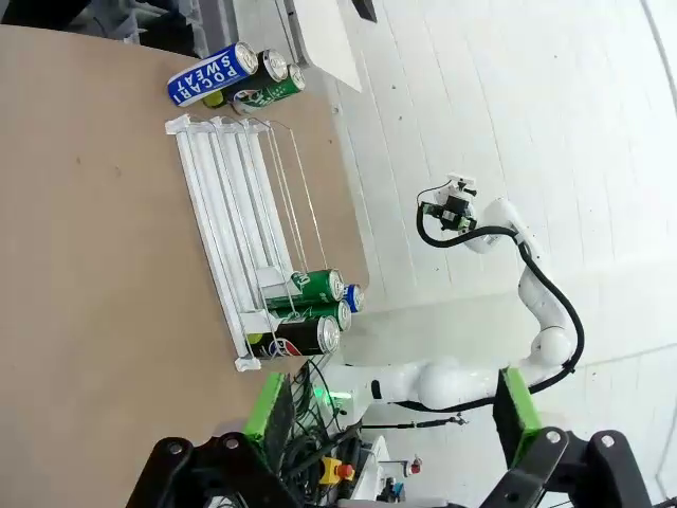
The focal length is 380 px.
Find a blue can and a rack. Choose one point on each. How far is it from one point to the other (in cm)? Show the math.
Blue can: pixel (353, 295), depth ≈ 64.7 cm
Rack: pixel (229, 153), depth ≈ 59.1 cm
Offset in the image plane ≈ 30.9 cm
Depth offset = 64.7 − 59.1 = 5.6 cm
Distance = √(offset in the image plane² + depth offset²) = √(30.9² + 5.6²) = 31.4 cm
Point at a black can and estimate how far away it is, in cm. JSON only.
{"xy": [271, 71], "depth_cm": 50.8}
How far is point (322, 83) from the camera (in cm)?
197.0
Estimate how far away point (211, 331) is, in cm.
51.0
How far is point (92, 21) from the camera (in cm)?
108.3
